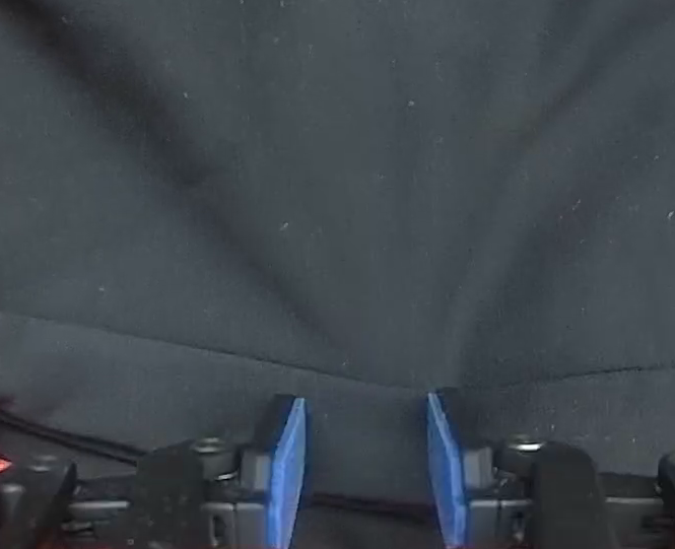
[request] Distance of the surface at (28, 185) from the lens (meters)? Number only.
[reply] 0.155
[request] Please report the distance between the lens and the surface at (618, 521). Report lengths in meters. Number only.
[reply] 0.085
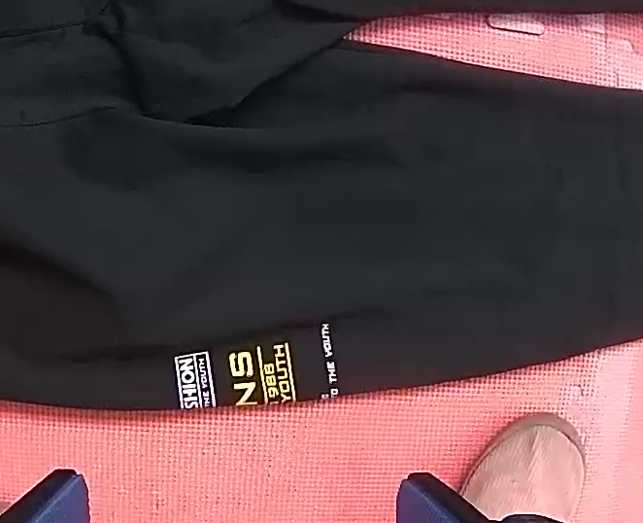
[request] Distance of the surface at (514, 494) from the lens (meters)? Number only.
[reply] 0.525
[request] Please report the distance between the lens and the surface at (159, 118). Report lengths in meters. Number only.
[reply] 0.490
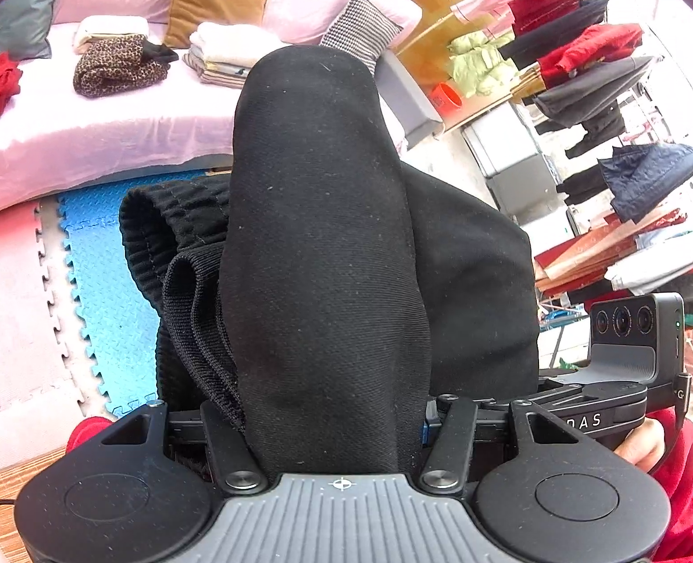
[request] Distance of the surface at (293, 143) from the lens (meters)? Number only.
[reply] 0.081
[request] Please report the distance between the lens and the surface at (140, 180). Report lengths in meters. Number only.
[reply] 1.056
